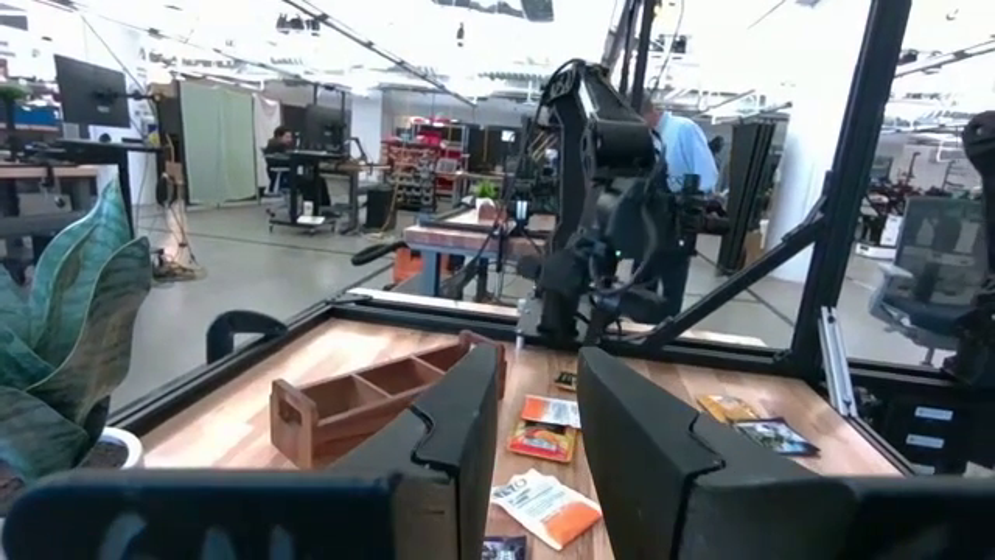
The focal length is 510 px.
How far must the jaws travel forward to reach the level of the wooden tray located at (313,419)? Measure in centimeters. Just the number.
25.6
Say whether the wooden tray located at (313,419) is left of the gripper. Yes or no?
yes
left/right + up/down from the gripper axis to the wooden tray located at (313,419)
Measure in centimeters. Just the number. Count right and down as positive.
[-16.6, 19.1]
